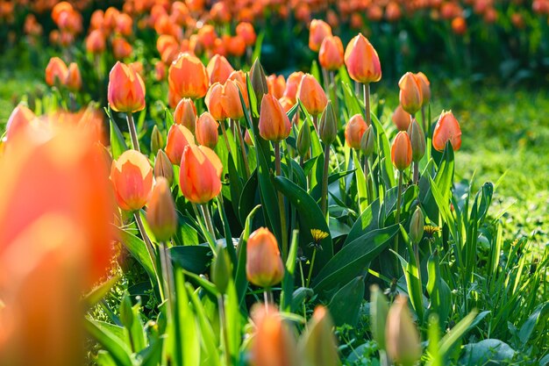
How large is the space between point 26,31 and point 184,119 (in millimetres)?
6392

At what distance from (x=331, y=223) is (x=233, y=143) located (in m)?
0.40

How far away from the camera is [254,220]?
2273 millimetres

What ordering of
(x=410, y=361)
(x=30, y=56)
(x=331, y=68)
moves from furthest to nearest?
(x=30, y=56)
(x=331, y=68)
(x=410, y=361)

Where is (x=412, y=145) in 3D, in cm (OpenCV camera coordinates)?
(39, -11, 212)

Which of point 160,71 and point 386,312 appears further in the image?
point 160,71

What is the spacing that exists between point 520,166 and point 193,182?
3430 millimetres

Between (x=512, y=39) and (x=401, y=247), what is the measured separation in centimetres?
526

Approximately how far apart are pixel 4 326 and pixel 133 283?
5.76ft

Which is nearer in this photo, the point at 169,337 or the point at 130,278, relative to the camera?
the point at 169,337

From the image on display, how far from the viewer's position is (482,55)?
23.1ft

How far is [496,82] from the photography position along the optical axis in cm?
684

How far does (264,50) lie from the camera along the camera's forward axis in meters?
6.89

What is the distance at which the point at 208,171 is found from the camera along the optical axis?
1587mm

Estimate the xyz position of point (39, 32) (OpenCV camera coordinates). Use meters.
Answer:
(-2.48, -1.58, 7.93)

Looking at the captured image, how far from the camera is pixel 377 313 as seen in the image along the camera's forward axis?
120cm

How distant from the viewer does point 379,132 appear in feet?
8.44

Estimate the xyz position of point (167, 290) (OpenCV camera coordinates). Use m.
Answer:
(-0.24, 0.24, 1.68)

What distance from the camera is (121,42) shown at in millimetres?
4684

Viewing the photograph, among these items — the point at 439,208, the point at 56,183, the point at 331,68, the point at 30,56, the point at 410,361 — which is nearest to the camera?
the point at 56,183

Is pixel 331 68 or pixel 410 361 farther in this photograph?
pixel 331 68

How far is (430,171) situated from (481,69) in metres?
4.80

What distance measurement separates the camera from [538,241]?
314 cm
